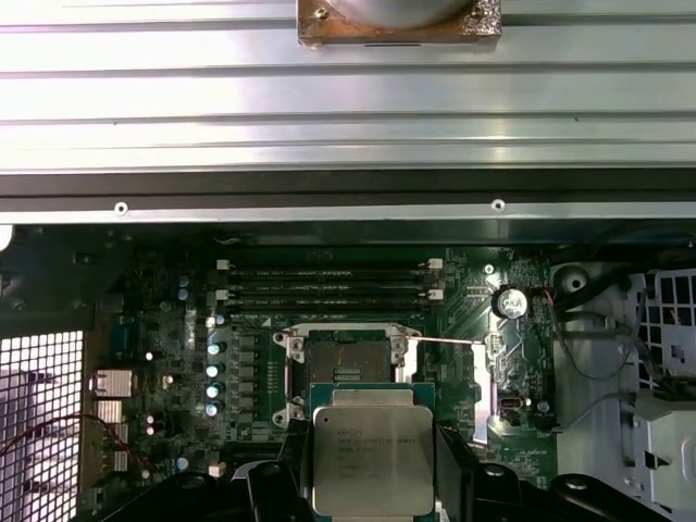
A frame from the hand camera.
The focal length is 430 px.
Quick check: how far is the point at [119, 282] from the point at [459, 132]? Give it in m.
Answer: 0.272
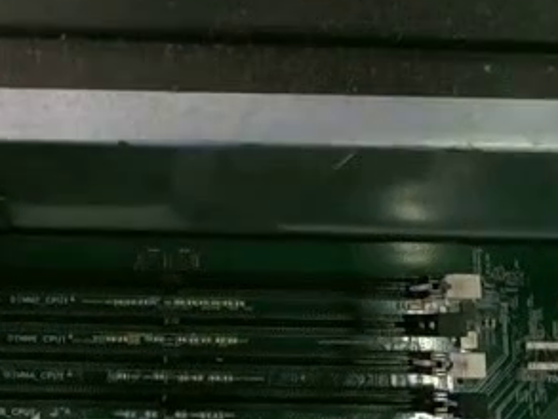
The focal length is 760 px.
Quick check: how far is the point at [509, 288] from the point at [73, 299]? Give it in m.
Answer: 0.126
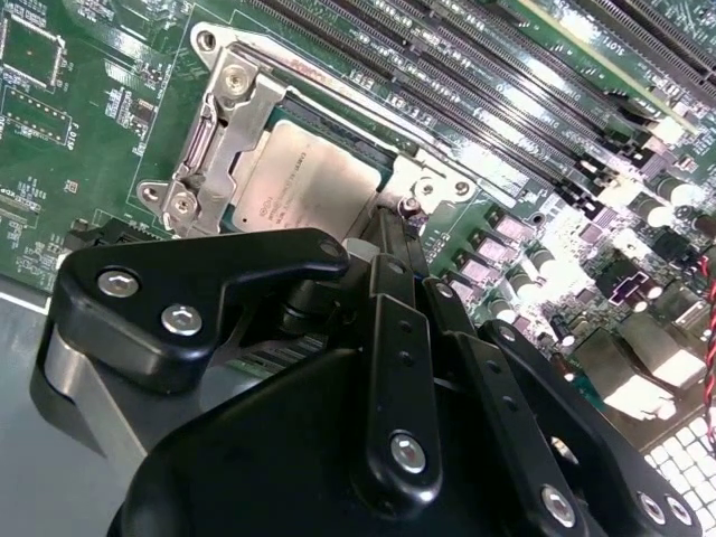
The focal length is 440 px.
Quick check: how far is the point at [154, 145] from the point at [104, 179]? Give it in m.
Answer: 0.023
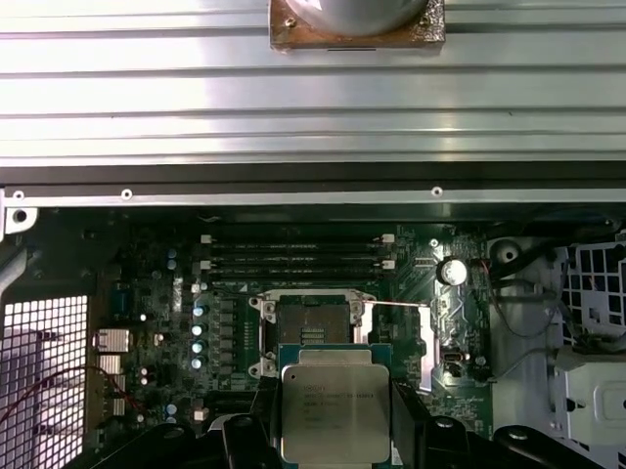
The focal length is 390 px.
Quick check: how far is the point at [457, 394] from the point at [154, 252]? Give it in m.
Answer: 0.272
